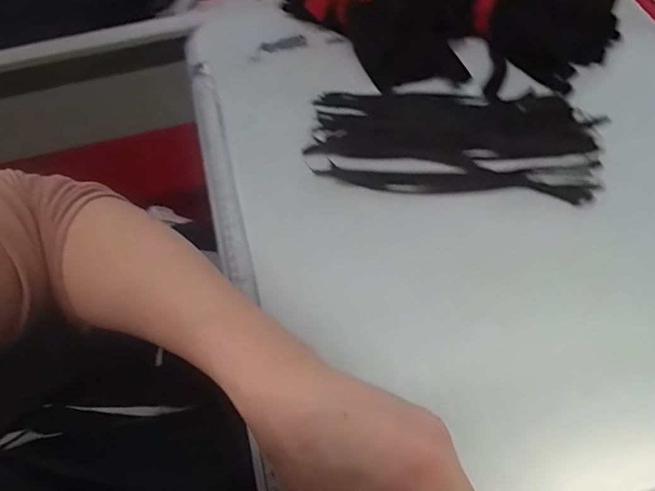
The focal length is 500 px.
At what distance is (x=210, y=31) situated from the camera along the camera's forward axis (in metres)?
0.52

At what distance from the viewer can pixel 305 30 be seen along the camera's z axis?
50.3 cm

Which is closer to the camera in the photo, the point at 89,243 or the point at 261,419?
the point at 261,419

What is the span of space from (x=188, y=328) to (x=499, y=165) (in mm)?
278

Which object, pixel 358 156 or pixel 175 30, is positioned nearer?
pixel 358 156

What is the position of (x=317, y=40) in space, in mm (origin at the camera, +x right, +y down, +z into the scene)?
(-10, -203, 493)

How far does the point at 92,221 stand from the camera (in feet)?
0.95

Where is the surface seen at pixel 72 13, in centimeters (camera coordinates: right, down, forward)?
(-37.5, -34.1, 73.2)

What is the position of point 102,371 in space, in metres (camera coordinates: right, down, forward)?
(-0.273, 0.153, 0.605)

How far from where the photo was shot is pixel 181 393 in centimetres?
62.1

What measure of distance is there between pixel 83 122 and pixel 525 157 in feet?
1.69

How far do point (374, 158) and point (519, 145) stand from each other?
0.397 ft

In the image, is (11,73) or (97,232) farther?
(11,73)

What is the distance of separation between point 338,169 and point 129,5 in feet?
1.79

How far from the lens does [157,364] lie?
0.62 meters

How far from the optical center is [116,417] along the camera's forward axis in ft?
1.93

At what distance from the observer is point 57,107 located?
592 mm

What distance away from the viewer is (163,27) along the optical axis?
526 millimetres

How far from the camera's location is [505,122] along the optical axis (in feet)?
1.40

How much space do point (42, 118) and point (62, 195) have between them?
377 millimetres

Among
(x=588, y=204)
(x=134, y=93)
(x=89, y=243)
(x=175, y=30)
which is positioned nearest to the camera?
(x=89, y=243)

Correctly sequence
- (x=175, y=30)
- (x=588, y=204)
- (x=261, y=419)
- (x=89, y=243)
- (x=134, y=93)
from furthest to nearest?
(x=134, y=93)
(x=175, y=30)
(x=588, y=204)
(x=89, y=243)
(x=261, y=419)
